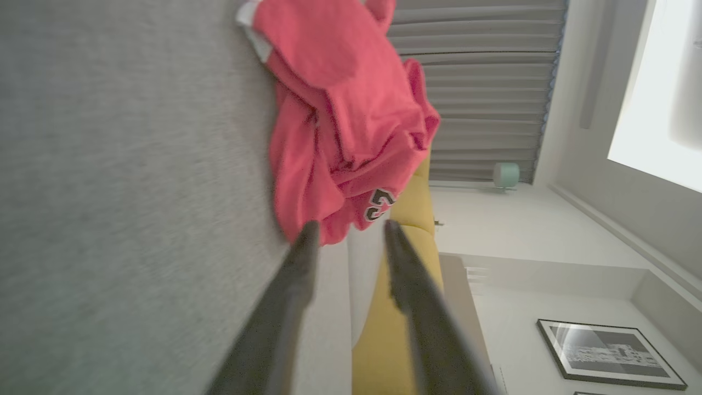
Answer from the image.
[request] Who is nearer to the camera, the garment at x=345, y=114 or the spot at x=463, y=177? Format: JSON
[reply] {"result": "garment at x=345, y=114"}
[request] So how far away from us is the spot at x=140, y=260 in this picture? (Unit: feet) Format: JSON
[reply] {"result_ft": 0.3}
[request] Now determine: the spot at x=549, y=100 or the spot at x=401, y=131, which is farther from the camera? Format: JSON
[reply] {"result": "spot at x=549, y=100"}
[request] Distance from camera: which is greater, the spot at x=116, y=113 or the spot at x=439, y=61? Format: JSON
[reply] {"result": "spot at x=439, y=61"}
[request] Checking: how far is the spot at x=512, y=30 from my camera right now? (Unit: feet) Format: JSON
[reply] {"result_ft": 9.6}
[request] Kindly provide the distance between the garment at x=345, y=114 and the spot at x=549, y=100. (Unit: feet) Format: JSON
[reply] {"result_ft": 12.9}
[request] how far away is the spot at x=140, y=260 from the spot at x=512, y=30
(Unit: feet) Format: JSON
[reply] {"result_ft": 13.0}
